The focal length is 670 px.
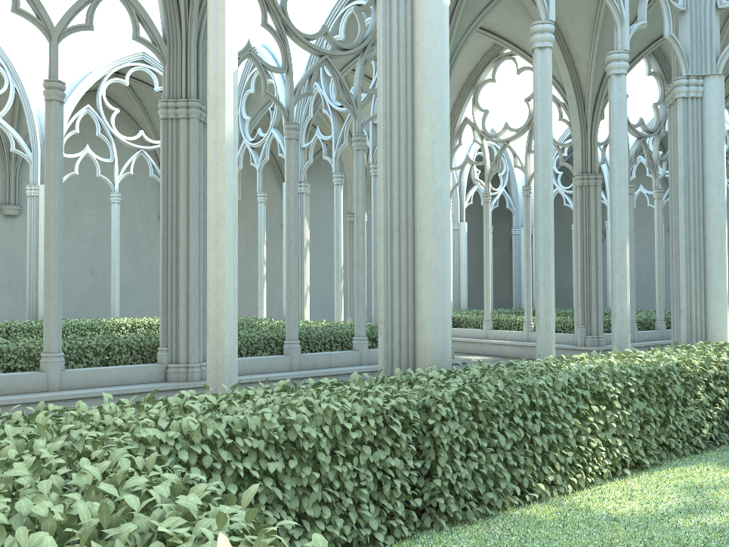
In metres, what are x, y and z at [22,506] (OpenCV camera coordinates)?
(-0.93, 0.63, 1.82)

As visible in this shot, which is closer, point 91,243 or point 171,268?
point 171,268

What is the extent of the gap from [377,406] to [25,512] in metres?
2.18

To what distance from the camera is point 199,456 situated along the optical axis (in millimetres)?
3186

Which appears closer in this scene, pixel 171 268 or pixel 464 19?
pixel 171 268

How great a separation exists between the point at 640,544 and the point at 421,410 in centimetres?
140

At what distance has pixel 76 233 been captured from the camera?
20.2m

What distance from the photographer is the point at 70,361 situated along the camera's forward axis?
8416 mm

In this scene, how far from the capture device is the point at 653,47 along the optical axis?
14596 mm

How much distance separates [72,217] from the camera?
66.0 ft

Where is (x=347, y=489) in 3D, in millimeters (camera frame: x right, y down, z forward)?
(-90, 1166, 3602)

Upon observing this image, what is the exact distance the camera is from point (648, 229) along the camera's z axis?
26940mm

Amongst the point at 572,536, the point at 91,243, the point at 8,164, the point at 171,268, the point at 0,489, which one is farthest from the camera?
the point at 91,243

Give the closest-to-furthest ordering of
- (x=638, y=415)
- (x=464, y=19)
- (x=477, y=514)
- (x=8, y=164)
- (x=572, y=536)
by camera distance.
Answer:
1. (x=572, y=536)
2. (x=477, y=514)
3. (x=638, y=415)
4. (x=464, y=19)
5. (x=8, y=164)

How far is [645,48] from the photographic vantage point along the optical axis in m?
14.6

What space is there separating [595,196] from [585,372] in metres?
10.4

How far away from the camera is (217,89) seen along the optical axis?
14.2 ft

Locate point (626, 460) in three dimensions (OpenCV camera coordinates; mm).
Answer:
(2029, 1447, 5177)

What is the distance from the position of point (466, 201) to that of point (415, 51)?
1956 cm

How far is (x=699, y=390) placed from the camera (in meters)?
5.87

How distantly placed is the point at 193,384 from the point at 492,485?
5.33 m

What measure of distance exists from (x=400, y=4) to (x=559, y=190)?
70.1 feet

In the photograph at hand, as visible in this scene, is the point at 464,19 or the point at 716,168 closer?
the point at 716,168
